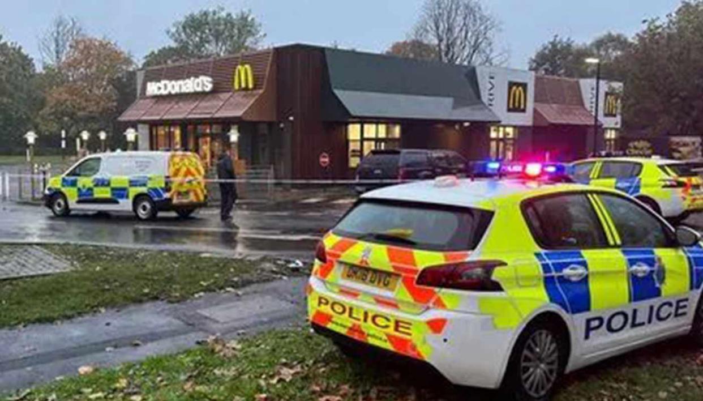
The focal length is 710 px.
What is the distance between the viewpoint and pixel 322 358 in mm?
5625

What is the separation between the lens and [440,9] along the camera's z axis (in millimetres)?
64875

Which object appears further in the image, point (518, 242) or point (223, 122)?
point (223, 122)

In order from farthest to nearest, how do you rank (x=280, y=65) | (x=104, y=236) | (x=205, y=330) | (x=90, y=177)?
1. (x=280, y=65)
2. (x=90, y=177)
3. (x=104, y=236)
4. (x=205, y=330)

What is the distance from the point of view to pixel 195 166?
18828 mm

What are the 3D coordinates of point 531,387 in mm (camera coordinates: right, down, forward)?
(1185, 1229, 4707)

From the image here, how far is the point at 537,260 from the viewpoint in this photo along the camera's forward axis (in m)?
4.75

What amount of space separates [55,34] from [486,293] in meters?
73.2

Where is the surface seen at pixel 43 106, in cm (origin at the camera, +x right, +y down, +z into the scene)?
(-2808, -855, 6519)

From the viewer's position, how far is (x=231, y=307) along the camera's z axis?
771cm

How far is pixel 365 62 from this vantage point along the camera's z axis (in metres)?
30.5

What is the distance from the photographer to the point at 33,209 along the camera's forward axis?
879 inches

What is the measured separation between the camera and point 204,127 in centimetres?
3209

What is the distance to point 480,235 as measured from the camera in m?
4.62

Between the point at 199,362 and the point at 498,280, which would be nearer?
the point at 498,280

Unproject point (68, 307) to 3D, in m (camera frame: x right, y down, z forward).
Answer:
(-2.90, 1.10, 7.31)

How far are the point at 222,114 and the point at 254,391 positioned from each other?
79.6 ft

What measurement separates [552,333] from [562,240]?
66cm

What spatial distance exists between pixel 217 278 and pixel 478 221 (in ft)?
15.9

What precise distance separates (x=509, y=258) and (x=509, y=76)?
113 feet

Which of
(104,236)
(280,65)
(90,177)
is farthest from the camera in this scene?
(280,65)

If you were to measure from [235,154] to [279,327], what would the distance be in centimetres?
2459

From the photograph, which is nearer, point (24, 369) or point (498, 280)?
point (498, 280)
